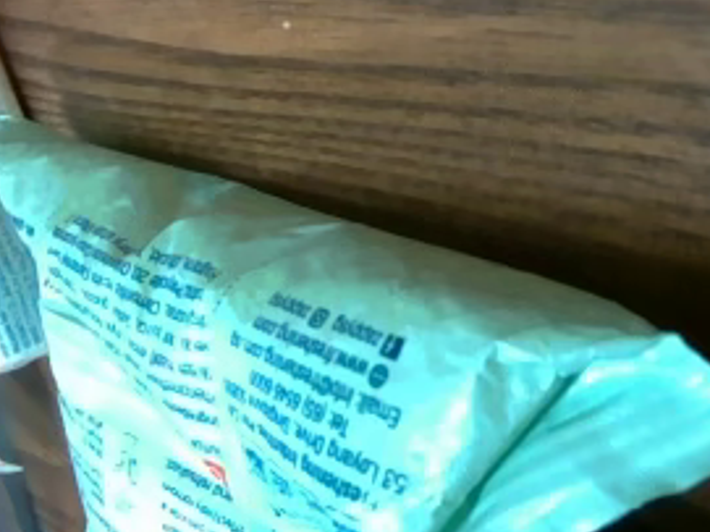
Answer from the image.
Which would the camera see as farther away: point column 569, row 352 or point column 260, row 260?
A. point column 260, row 260
B. point column 569, row 352

A. point column 260, row 260

what depth is point column 226, row 368 at
A. 29.9 cm
B. 13.2 cm
C. 8.8 cm
D. 19.9 cm

C. 8.8 cm

Give me the depth of point column 273, row 344.
A. 8.2 cm
B. 11.9 cm

A. 8.2 cm

I want the one farther from the camera, point column 648, row 404 or point column 108, row 328.
A. point column 648, row 404
B. point column 108, row 328

B. point column 108, row 328

the depth at point column 9, row 163?
A. 13.4 cm
B. 9.4 cm

A. 13.4 cm

What is the distance between point column 648, row 404 and point column 273, row 344, measured point to point?
A. 1.6 cm
B. 1.0 cm
C. 2.4 cm
D. 3.6 cm

D. 3.6 cm

how far between point column 260, row 260 and point column 569, row 352
A. 3.7 cm
B. 7.9 cm
C. 5.4 cm

A. 3.7 cm

